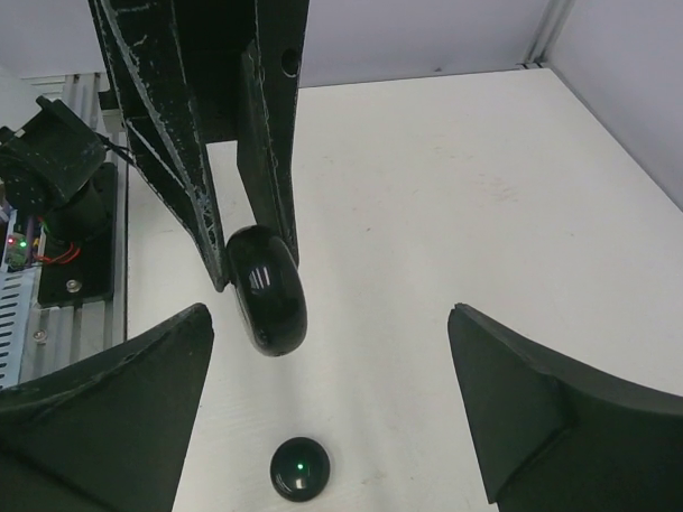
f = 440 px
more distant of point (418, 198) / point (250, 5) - Point (418, 198)
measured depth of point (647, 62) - 62.4 cm
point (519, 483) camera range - 9.5 cm
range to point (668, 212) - 58.4 cm
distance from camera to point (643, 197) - 59.7 cm
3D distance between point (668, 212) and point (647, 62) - 22.2 cm
